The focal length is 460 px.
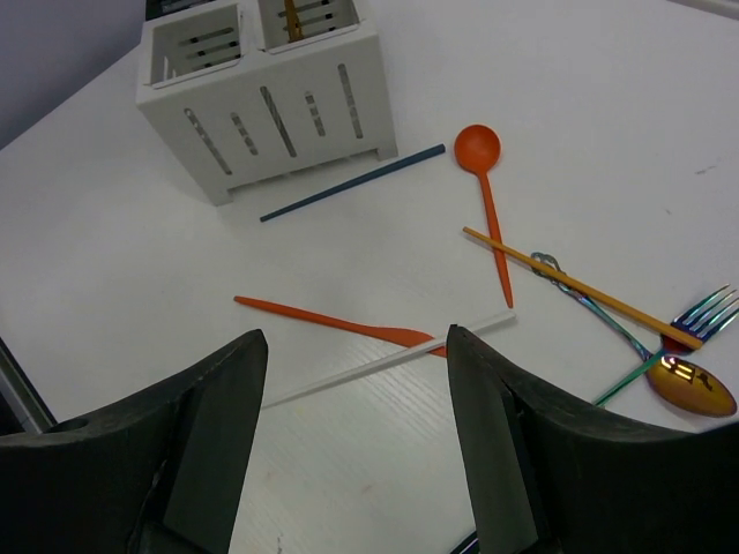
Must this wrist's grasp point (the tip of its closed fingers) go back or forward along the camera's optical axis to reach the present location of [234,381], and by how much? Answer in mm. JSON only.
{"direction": "back", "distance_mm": 36}

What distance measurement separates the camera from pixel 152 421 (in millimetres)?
76

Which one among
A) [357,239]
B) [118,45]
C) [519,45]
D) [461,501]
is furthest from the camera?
[118,45]

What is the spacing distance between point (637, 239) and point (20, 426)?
0.524m

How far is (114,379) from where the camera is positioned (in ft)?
1.247

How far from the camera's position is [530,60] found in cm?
46.9

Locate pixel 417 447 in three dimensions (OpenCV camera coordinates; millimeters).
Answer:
(32, 116, 317)

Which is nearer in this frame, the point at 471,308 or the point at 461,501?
the point at 461,501

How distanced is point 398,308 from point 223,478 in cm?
26.9

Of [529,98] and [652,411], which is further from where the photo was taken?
[529,98]

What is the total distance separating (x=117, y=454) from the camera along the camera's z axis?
6.2 cm

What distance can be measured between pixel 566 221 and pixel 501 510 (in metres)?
0.333

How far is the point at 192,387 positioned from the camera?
0.095 m

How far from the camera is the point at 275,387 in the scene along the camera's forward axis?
0.354 metres

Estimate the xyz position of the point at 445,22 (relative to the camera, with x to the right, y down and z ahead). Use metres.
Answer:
(0.084, -0.294, 0.516)

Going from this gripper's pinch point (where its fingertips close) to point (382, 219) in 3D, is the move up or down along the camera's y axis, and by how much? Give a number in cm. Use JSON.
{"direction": "up", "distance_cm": 7.3}

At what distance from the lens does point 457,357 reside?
5.17 inches

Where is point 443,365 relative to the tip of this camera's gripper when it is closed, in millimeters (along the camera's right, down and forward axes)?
(59, 44, 191)

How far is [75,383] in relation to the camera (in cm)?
38.5

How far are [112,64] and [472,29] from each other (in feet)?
1.563

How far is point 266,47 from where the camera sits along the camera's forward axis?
0.340m

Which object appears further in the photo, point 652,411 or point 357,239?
point 357,239

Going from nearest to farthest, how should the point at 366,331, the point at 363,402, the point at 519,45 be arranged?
the point at 363,402
the point at 366,331
the point at 519,45

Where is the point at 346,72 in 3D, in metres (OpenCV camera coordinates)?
(-0.019, -0.159, 0.348)

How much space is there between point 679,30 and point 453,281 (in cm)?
36.3

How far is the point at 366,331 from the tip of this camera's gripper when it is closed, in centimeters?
21.2

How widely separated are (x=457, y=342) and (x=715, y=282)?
1.004ft
